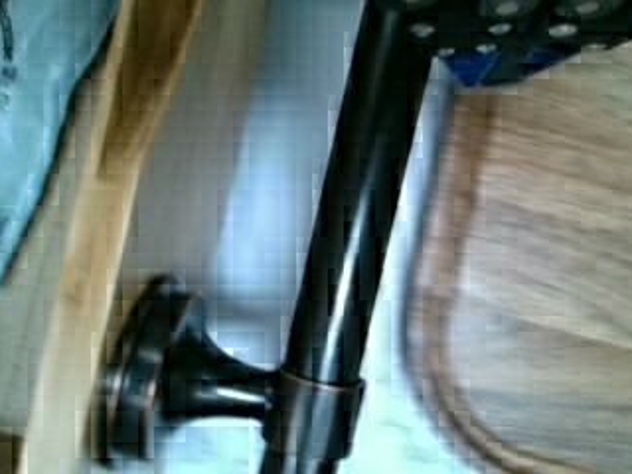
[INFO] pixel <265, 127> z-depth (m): 0.247
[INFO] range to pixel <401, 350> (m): 0.243
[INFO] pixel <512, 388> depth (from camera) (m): 0.232
